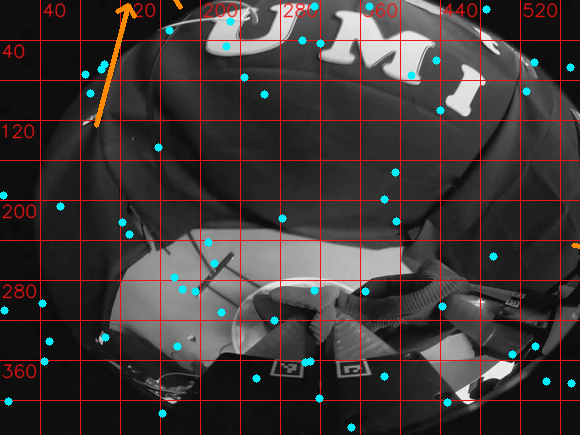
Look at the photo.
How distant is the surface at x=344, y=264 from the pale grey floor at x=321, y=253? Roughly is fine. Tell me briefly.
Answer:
About 149 millimetres, straight-line.
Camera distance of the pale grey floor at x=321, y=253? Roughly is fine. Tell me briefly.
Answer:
Roughly 1046 millimetres from the viewpoint.
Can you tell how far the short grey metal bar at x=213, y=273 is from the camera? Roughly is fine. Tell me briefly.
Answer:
Close to 874 millimetres.
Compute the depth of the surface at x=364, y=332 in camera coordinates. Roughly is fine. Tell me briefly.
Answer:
It's about 96 millimetres away.
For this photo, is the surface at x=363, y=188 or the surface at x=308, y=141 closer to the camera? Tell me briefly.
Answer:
The surface at x=308, y=141 is closer.
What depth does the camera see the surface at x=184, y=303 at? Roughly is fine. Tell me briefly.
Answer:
It's roughly 737 millimetres from the lens.
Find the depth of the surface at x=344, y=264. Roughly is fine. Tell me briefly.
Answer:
I'd estimate 1007 millimetres.
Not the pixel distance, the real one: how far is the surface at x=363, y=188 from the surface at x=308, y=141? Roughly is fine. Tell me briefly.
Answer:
My estimate is 330 millimetres.
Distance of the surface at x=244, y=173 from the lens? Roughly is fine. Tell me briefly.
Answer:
About 745 millimetres from the camera.
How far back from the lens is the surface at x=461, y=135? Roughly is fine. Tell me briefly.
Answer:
About 478 millimetres from the camera.
